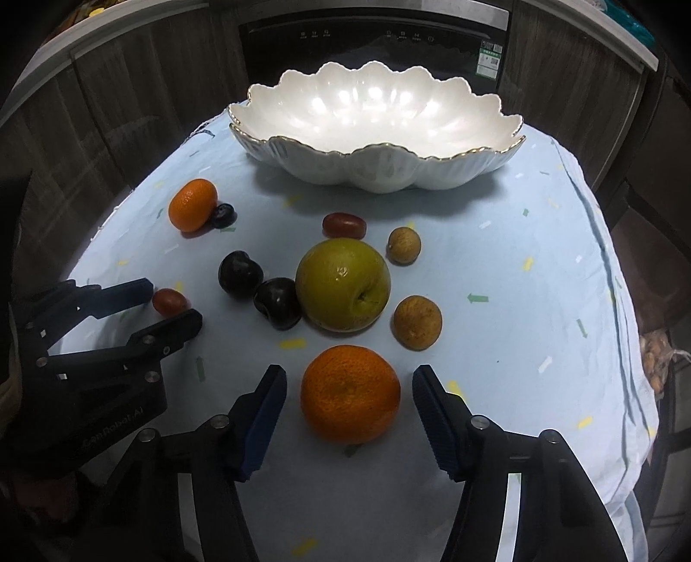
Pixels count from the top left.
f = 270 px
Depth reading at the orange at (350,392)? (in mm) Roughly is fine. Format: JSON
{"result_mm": 94}
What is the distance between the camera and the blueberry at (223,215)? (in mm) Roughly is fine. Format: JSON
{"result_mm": 188}
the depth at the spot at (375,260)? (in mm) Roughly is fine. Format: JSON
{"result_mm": 123}
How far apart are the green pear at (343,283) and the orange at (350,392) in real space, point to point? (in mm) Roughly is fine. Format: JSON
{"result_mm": 47}
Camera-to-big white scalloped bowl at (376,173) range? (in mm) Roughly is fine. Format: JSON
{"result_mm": 148}
